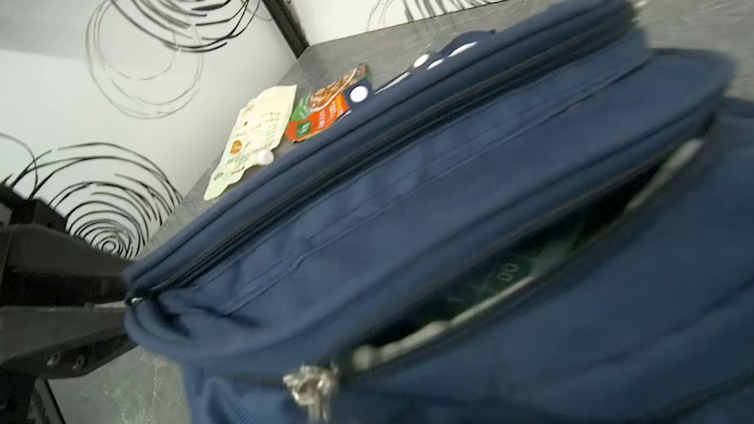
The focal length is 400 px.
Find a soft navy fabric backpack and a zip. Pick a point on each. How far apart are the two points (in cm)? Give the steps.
Soft navy fabric backpack: at (568, 152), depth ≈ 11.1 cm
Zip: at (588, 42), depth ≈ 12.9 cm
Gap in the image plane ≈ 3.9 cm
Depth gap = 12.9 − 11.1 = 1.8 cm
Straight-line distance = √(gap in the image plane² + depth gap²) = √(3.9² + 1.8²) = 4.3 cm
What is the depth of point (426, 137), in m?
0.13
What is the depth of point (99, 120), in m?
0.66
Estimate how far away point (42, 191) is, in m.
0.61
